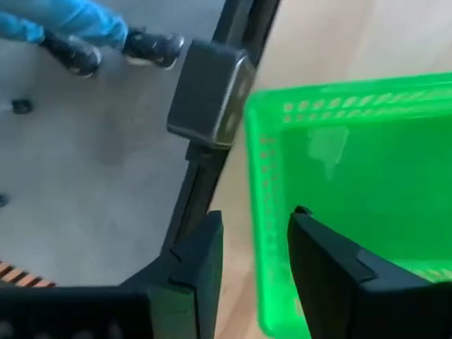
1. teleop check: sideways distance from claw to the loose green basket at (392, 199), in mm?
85 mm right, more or less.
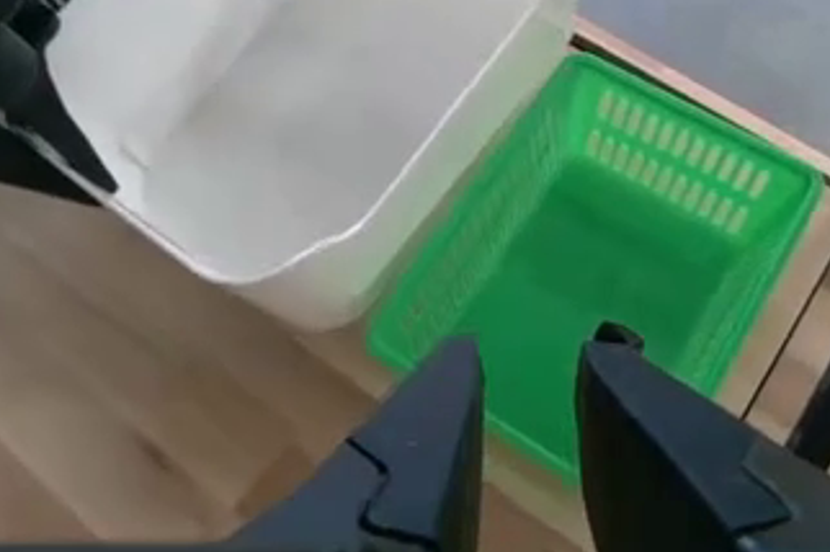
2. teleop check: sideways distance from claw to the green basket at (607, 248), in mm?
61 mm right, more or less.
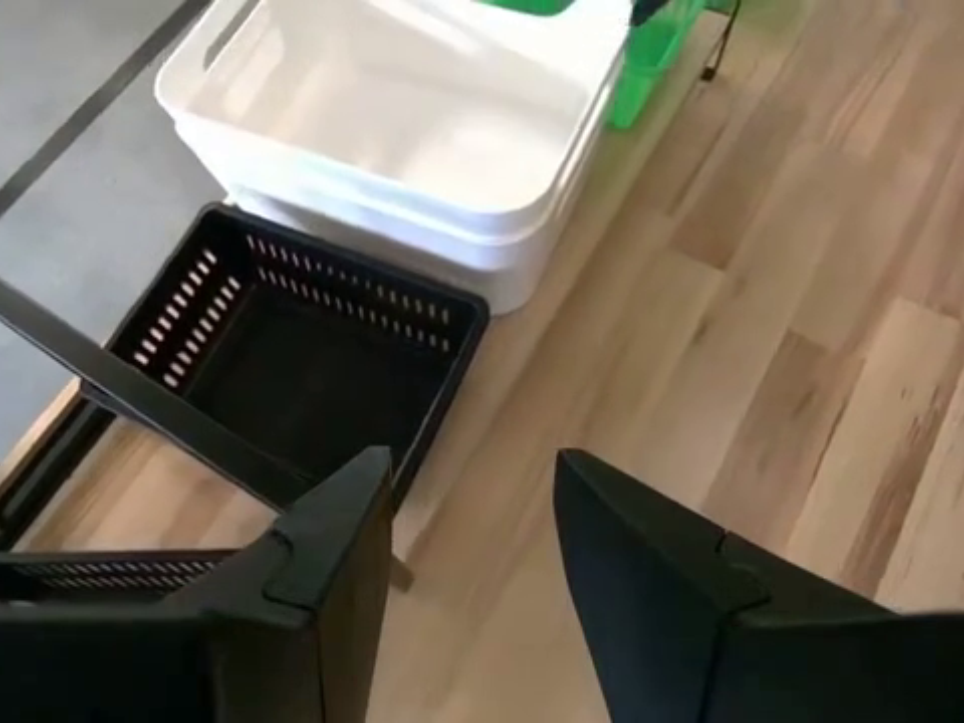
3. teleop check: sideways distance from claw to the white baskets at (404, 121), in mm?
25 mm left, more or less.
